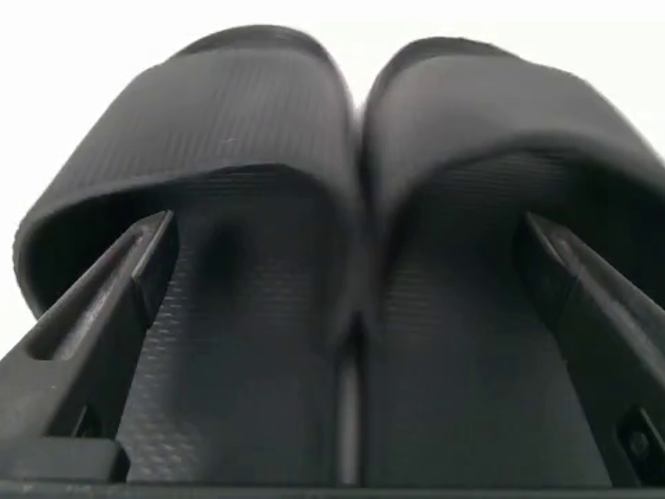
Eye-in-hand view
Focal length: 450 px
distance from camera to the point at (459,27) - 245 millimetres
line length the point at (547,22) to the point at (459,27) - 47 millimetres
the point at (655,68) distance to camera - 232 millimetres
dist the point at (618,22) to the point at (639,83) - 40 millimetres
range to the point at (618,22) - 243 millimetres
